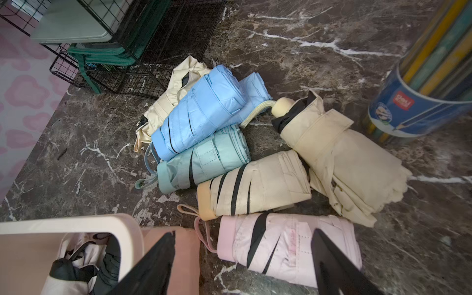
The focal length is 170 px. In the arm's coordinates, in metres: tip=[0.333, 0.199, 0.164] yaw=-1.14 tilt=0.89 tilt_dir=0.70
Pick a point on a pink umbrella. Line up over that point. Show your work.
Pink umbrella: at (294, 245)
Spot straight below the gripper: (268, 232)
Error right in the image ~ 0.027 m
Error up in the image ~ -0.011 m
Image right, in the arm's axes = (cos(yaw), sin(yaw)) = (cos(-1.14), sin(-1.14)) = (0.418, -0.909)
Image up, in the arm's axes = (-sin(yaw), cos(yaw)) = (0.909, 0.418)
Move = error right * image right + error up * image up = 0.027 * (0.418, -0.909) + (-0.011) * (0.909, 0.418) = (0.001, -0.029) m
Target = tip + move = (0.333, 0.199) + (0.001, -0.029) = (0.334, 0.170) m
Length of the move = sqrt(0.001**2 + (-0.029)**2) = 0.029 m
Lined up before moving (within 0.02 m)? 0.029 >= 0.02, so no
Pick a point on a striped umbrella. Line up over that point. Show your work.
Striped umbrella: at (255, 183)
Spot straight below the gripper: (268, 232)
Error right in the image ~ -0.013 m
Error up in the image ~ 0.052 m
Image right, in the arm's axes = (cos(yaw), sin(yaw)) = (cos(-1.14), sin(-1.14)) = (0.418, -0.909)
Image up, in the arm's axes = (-sin(yaw), cos(yaw)) = (0.909, 0.418)
Move = error right * image right + error up * image up = -0.013 * (0.418, -0.909) + 0.052 * (0.909, 0.418) = (0.042, 0.034) m
Target = tip + move = (0.333, 0.199) + (0.042, 0.034) = (0.375, 0.233) m
Length of the move = sqrt(0.042**2 + 0.034**2) = 0.054 m
Lined up before moving (within 0.02 m)? 0.054 >= 0.02, so no
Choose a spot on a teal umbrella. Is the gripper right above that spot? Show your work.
Teal umbrella: at (204, 157)
Spot straight below the gripper: (268, 232)
Error right in the image ~ -0.089 m
Error up in the image ~ 0.092 m
Image right, in the arm's axes = (cos(yaw), sin(yaw)) = (cos(-1.14), sin(-1.14)) = (0.418, -0.909)
Image up, in the arm's axes = (-sin(yaw), cos(yaw)) = (0.909, 0.418)
Move = error right * image right + error up * image up = -0.089 * (0.418, -0.909) + 0.092 * (0.909, 0.418) = (0.046, 0.119) m
Target = tip + move = (0.333, 0.199) + (0.046, 0.119) = (0.379, 0.318) m
Length of the move = sqrt(0.046**2 + 0.119**2) = 0.128 m
Lined up (within 0.02 m)? 0.128 >= 0.02, so no
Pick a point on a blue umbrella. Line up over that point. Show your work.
Blue umbrella: at (204, 112)
Spot straight below the gripper: (268, 232)
Error right in the image ~ -0.075 m
Error up in the image ~ 0.142 m
Image right, in the arm's axes = (cos(yaw), sin(yaw)) = (cos(-1.14), sin(-1.14)) = (0.418, -0.909)
Image up, in the arm's axes = (-sin(yaw), cos(yaw)) = (0.909, 0.418)
Move = error right * image right + error up * image up = -0.075 * (0.418, -0.909) + 0.142 * (0.909, 0.418) = (0.098, 0.128) m
Target = tip + move = (0.333, 0.199) + (0.098, 0.128) = (0.431, 0.327) m
Length of the move = sqrt(0.098**2 + 0.128**2) = 0.161 m
Lined up before moving (within 0.02 m)? 0.161 >= 0.02, so no
